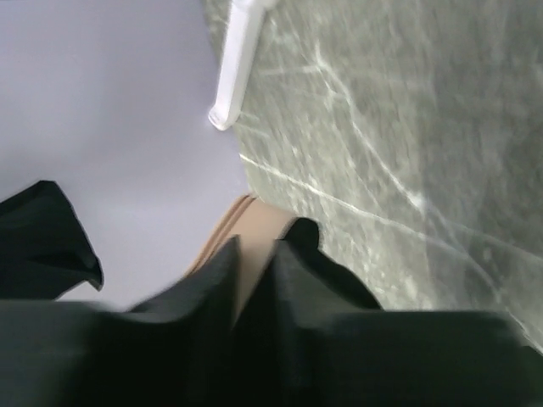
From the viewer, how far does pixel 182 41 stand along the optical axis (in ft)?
1.35

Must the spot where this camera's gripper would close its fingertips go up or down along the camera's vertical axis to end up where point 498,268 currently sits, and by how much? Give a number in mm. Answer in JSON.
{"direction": "down", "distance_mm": 22}

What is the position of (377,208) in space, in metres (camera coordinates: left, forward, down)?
(-0.089, 0.275, 0.002)

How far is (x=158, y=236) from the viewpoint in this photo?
1.405 feet

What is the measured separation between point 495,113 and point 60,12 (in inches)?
16.36

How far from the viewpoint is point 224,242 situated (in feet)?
0.47

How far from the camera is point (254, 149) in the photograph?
0.42 m

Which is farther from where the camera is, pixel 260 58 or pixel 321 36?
pixel 260 58

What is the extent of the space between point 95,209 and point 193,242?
0.416 ft

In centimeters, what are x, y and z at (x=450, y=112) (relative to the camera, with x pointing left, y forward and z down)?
(-10.9, 19.8, -5.6)

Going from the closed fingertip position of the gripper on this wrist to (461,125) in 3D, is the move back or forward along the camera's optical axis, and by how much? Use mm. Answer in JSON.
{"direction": "forward", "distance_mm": 47}

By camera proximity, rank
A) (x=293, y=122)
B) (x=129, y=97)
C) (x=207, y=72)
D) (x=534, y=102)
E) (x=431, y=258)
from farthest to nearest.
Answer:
(x=207, y=72) > (x=129, y=97) > (x=293, y=122) > (x=431, y=258) > (x=534, y=102)

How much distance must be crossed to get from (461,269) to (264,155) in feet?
0.82

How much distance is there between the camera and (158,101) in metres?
0.41

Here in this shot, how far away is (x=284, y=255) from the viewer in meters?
0.12

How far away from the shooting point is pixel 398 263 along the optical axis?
0.907 feet

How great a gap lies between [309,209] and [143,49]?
27.3cm

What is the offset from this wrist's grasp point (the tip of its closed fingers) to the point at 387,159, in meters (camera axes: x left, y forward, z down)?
(-0.094, 0.101, -0.052)

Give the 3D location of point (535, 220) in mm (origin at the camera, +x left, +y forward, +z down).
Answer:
(-145, 180, 8)

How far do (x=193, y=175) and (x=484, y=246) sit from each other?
33.6 centimetres

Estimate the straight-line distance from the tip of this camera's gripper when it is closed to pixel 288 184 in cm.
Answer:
23.8

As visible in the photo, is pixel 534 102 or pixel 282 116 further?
pixel 282 116

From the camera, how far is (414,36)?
20.2 cm

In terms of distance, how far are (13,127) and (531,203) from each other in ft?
1.47

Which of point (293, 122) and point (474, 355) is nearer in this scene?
point (474, 355)

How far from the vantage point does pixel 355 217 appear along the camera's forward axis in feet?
0.99

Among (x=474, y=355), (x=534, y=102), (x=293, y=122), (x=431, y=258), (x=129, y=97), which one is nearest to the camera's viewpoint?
(x=474, y=355)
